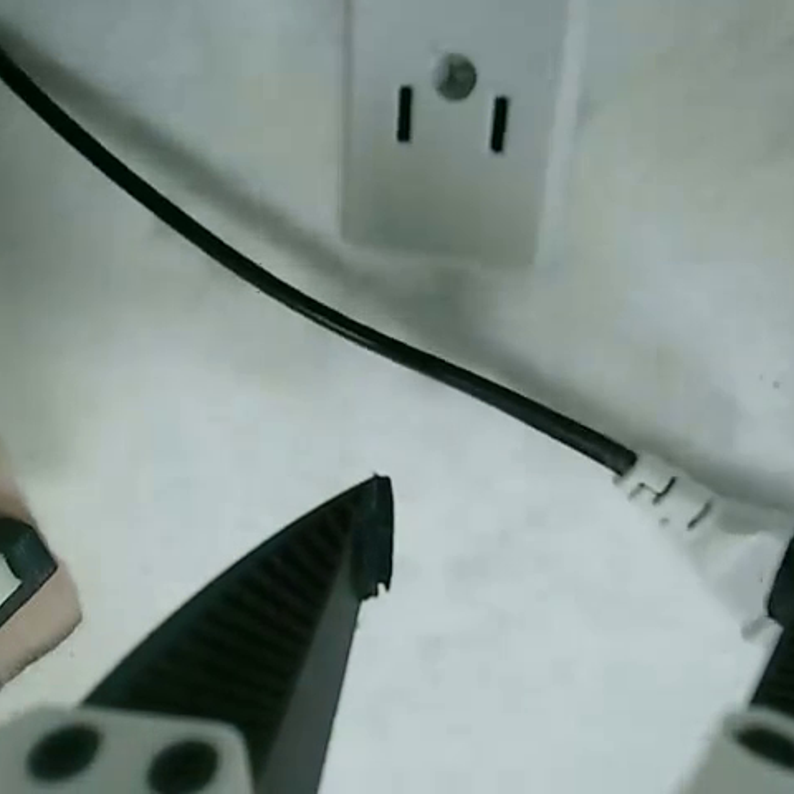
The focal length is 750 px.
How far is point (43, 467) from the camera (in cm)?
15.8
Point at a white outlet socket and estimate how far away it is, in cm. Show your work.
Pixel: (452, 124)
Opposite edges: (340, 130), (575, 135)
Size in the image = sqrt((575 - 340)**2 + (135 - 130)**2) = 235 px
Real size ~ 3.6 cm
Depth = focal length * real size / size in the image = 750 * 3.6 / 235 = 11.5 cm
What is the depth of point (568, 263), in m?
0.124
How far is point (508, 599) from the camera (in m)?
0.158
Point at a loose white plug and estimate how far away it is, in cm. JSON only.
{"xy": [680, 498], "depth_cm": 14.2}
